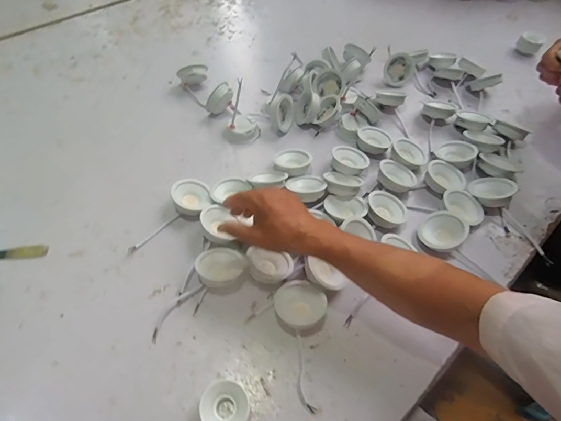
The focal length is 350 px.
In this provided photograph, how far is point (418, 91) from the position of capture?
83.6 centimetres

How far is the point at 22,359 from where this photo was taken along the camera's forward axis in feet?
1.46

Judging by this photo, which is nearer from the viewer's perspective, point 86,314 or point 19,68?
point 86,314

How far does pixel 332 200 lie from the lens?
607 millimetres

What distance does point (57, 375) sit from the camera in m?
0.43

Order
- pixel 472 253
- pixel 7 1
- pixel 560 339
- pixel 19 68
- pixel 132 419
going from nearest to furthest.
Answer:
pixel 560 339
pixel 132 419
pixel 472 253
pixel 19 68
pixel 7 1

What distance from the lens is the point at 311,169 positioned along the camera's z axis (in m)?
0.67

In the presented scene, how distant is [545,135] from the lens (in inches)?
29.95

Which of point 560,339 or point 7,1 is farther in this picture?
point 7,1

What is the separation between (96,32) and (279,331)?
3.018ft

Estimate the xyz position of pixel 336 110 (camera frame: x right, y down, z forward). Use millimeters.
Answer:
(114, -207, 721)

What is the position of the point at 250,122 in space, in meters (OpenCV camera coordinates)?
(-0.064, -0.182, 0.714)

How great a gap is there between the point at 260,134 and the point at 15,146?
49.8cm

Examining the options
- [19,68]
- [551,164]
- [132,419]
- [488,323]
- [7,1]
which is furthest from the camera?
[7,1]

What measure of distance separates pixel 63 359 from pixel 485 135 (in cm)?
82.8

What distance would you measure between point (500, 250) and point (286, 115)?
463mm

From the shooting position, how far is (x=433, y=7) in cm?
111.8

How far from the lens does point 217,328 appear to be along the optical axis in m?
0.49

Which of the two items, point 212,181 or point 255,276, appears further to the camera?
point 212,181

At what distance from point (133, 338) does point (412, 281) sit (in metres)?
0.37

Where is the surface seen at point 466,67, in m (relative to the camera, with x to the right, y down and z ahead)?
(0.448, -0.346, 0.860)

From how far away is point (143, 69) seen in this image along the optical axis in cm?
81.9

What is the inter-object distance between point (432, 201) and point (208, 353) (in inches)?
17.99
